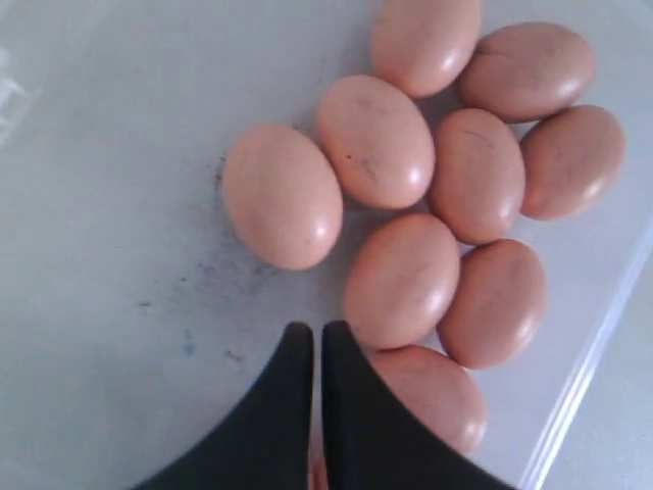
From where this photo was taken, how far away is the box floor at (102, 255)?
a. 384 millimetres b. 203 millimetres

b. 203 millimetres

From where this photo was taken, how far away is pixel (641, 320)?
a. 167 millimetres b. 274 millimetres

b. 274 millimetres

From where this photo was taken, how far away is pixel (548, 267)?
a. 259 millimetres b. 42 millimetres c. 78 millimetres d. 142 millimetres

a. 259 millimetres

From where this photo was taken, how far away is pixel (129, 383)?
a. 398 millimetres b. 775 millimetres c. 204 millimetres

c. 204 millimetres

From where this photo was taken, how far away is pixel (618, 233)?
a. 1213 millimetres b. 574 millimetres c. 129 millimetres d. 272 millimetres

d. 272 millimetres

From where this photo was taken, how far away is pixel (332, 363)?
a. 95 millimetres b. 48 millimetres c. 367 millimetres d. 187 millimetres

a. 95 millimetres

